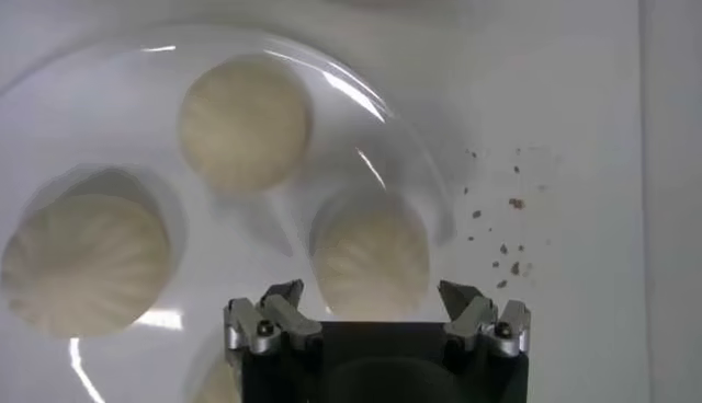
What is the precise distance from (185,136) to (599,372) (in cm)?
40.4

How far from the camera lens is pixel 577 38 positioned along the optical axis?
1.094ft

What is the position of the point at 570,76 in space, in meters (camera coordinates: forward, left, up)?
(0.330, -0.200, 0.118)

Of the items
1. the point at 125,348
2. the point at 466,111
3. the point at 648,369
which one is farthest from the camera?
the point at 648,369

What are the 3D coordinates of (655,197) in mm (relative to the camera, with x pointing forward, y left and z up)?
(347, -293, 5)

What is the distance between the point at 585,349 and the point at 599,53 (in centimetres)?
27.9

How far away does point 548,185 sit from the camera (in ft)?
1.053

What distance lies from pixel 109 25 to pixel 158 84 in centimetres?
5.8

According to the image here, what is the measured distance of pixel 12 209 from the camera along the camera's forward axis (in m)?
0.204

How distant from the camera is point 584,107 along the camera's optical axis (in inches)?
13.13

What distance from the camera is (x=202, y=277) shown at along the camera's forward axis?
0.241 meters

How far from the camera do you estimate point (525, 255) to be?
0.313 metres

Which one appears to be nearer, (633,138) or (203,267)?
(203,267)

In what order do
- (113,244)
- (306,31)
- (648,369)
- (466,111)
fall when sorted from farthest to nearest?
(648,369), (466,111), (306,31), (113,244)

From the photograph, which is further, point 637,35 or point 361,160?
point 637,35

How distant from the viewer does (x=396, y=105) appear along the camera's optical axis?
28.5 centimetres

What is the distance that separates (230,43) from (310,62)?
5.3 cm

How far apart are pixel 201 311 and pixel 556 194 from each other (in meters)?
0.308

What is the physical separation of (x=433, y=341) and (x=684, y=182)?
330 millimetres

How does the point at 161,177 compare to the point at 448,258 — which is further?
the point at 448,258

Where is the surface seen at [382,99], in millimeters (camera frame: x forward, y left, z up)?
(263, -20, 76)

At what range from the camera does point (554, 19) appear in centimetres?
32.7

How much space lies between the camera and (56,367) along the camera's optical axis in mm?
216
